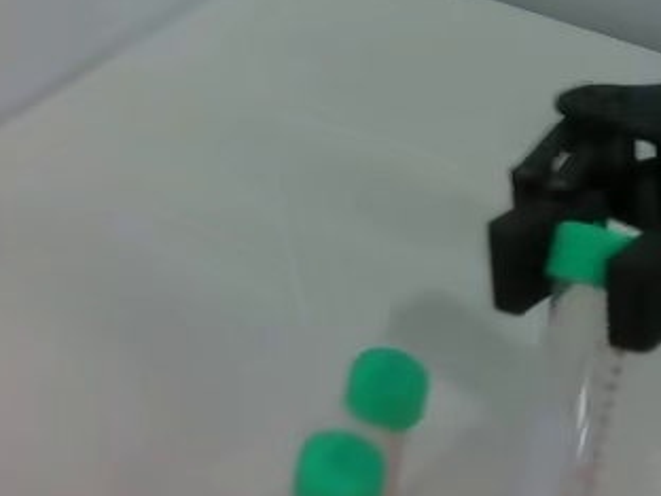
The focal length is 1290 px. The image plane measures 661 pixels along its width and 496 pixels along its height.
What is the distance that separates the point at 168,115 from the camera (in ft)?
2.137

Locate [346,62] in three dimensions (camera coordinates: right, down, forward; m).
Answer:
(0.009, -0.107, 0.734)

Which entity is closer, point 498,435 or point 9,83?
point 498,435

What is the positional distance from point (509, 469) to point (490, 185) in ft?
0.655

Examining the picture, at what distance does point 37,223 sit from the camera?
55.9cm

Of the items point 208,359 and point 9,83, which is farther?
point 9,83

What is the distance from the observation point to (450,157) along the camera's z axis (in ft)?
2.178

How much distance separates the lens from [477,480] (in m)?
0.477

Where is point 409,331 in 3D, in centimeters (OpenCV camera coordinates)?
(3.3, 3.5, 54.2)

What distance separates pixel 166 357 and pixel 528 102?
1.028 feet

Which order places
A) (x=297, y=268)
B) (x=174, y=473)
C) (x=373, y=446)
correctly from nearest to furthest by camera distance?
(x=373, y=446) → (x=174, y=473) → (x=297, y=268)

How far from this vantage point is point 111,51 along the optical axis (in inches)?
27.25

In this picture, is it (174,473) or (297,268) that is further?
(297,268)

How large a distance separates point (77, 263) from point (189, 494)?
13.3cm

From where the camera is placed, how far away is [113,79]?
0.670m

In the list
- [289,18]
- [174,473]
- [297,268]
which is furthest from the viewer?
[289,18]

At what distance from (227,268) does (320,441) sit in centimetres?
25.5

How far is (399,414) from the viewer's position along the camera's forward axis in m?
0.328

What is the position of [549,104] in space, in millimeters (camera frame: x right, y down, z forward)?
(126, -82, 732)

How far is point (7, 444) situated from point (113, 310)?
82mm

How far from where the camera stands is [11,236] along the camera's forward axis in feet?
1.801

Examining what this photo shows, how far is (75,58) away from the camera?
66.2 centimetres

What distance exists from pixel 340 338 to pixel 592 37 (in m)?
0.378
